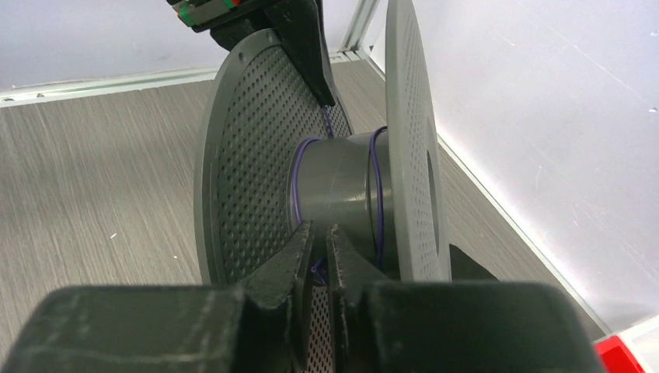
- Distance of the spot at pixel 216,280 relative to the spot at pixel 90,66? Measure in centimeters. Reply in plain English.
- About 56.7 centimetres apart.
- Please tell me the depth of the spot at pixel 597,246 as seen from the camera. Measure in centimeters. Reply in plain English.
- 49.5 centimetres or so.
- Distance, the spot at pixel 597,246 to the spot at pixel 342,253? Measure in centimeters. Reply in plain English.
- About 56.3 centimetres.
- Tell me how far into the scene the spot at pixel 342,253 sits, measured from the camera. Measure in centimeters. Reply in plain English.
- It's roughly 10.5 centimetres from the lens.
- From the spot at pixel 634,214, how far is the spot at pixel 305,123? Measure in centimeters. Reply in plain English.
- They're about 51.0 centimetres apart.
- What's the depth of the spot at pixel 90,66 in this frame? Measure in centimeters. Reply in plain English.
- 51.3 centimetres.
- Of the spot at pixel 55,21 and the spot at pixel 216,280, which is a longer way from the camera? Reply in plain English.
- The spot at pixel 55,21 lies farther out.
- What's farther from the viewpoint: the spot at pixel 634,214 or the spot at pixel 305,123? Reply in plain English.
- Probably the spot at pixel 634,214.
